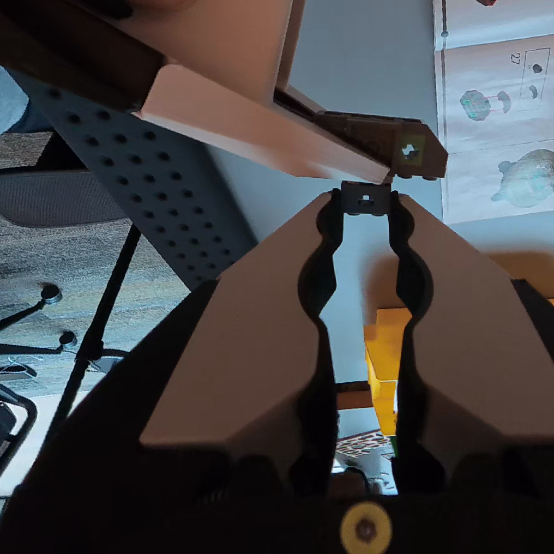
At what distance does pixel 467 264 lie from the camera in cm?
9.1

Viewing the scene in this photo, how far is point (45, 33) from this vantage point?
9.4 cm

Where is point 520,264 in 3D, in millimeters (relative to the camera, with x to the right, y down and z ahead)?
(288, -14, 468)

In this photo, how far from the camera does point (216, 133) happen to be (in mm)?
106

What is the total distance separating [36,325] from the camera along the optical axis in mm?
2212

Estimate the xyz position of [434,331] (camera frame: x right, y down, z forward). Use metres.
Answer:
(0.030, 0.010, 0.078)

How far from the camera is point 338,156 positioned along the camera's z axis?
115mm

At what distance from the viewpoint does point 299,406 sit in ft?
0.238

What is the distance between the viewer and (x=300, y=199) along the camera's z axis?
1.387 ft

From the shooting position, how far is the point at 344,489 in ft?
2.921

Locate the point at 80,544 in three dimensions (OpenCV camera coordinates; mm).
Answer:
(-22, 31, 63)

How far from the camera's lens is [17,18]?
9.1 centimetres
